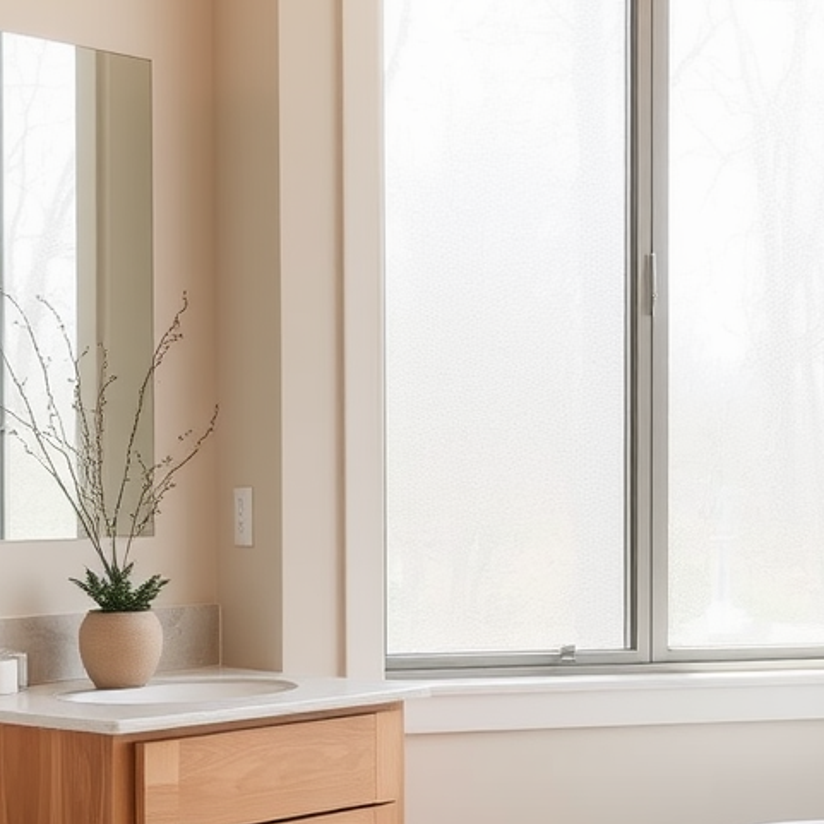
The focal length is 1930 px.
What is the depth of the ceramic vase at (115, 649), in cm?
320.3
